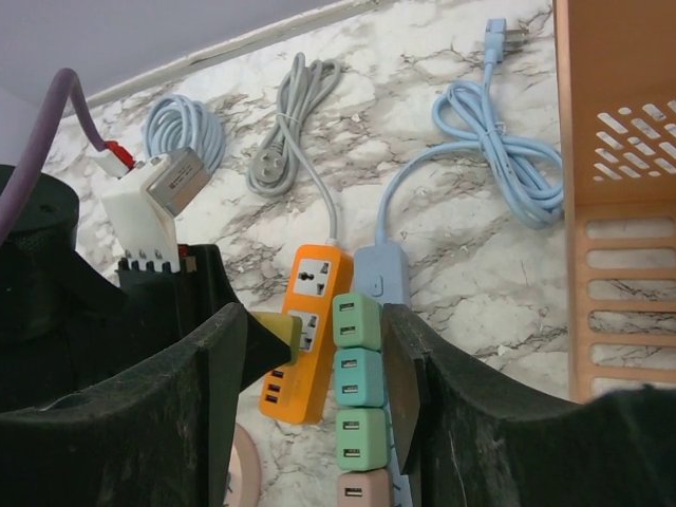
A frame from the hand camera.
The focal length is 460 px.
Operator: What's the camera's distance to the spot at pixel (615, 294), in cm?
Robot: 33.4 cm
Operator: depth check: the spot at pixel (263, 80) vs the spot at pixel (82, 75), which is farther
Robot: the spot at pixel (82, 75)
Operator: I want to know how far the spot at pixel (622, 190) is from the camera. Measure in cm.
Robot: 32.3 cm
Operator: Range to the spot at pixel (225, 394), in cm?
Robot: 11.6 cm
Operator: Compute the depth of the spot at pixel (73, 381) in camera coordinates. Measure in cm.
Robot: 22.9 cm
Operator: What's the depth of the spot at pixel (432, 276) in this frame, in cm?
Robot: 40.1 cm
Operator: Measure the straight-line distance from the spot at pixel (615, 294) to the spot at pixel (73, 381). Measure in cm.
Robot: 35.5 cm
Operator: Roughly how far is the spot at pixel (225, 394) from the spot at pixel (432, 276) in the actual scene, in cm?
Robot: 30.7 cm
